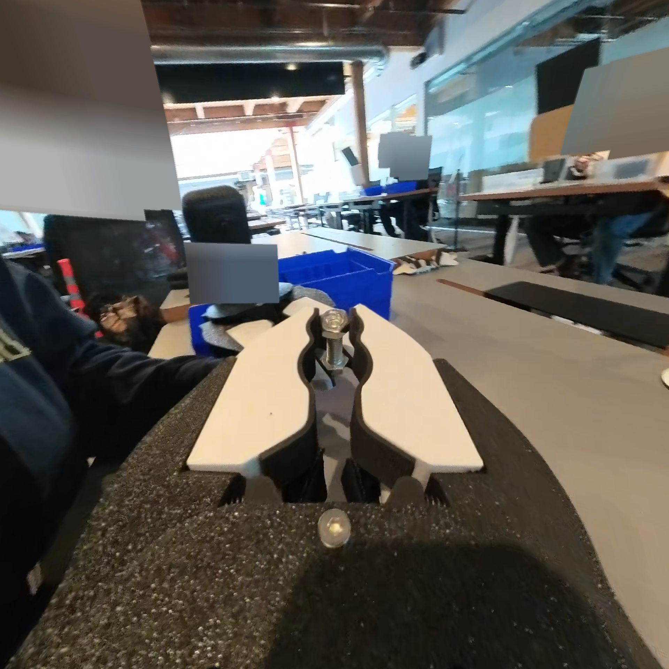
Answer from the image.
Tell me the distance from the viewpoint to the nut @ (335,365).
That's 0.144 metres.
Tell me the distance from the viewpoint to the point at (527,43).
That's 3.533 metres.
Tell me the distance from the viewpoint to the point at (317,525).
That's 0.049 metres.
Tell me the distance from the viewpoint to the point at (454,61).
That's 4.163 metres.
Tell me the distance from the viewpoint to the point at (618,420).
That's 0.237 metres.
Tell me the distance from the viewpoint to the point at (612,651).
That's 0.038 metres.
